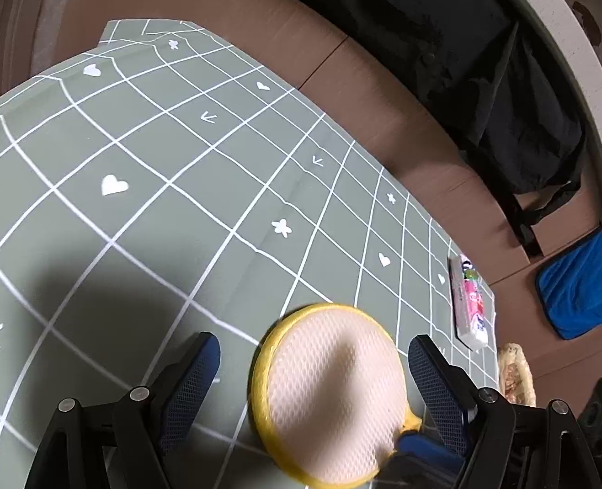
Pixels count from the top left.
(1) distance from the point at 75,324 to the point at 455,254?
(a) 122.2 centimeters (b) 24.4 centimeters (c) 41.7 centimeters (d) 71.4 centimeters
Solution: c
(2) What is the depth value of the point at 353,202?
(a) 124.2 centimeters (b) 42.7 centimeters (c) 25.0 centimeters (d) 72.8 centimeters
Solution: c
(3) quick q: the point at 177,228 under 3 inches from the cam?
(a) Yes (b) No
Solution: b
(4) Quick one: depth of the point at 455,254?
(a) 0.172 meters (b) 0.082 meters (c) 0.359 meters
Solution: c
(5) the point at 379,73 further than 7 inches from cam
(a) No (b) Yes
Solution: b
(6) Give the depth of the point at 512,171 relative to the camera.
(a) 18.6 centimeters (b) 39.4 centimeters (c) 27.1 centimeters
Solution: c
